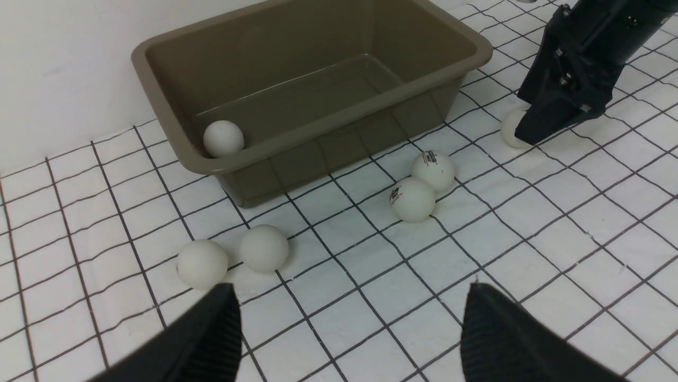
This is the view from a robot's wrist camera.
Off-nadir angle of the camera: 42 degrees
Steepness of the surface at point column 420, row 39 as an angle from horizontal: 80 degrees
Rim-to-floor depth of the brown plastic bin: 8.6cm
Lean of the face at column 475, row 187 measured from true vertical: 90 degrees
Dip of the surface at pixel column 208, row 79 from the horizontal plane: 81 degrees
